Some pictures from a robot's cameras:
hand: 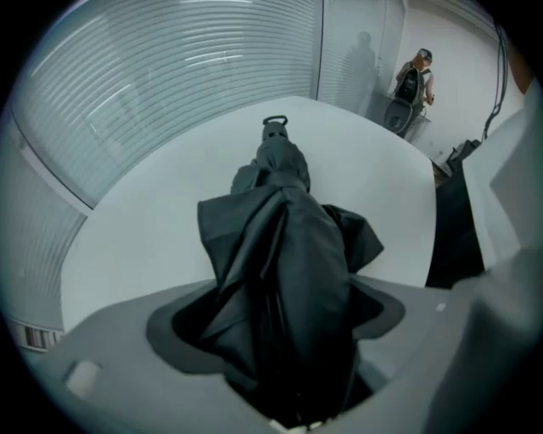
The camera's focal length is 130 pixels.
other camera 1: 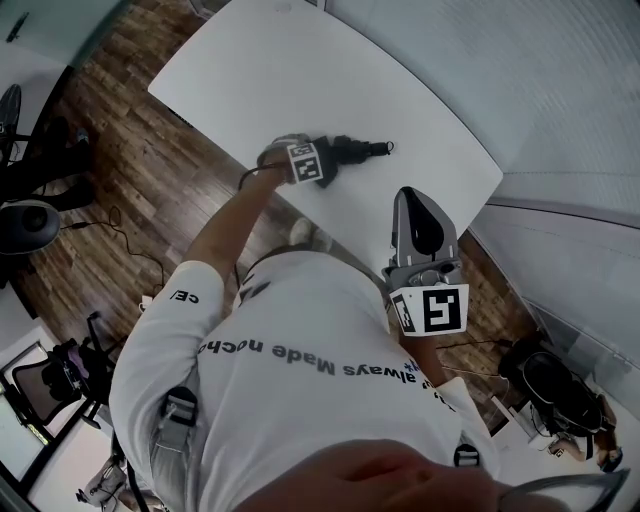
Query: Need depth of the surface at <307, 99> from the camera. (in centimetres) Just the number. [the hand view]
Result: 47.5
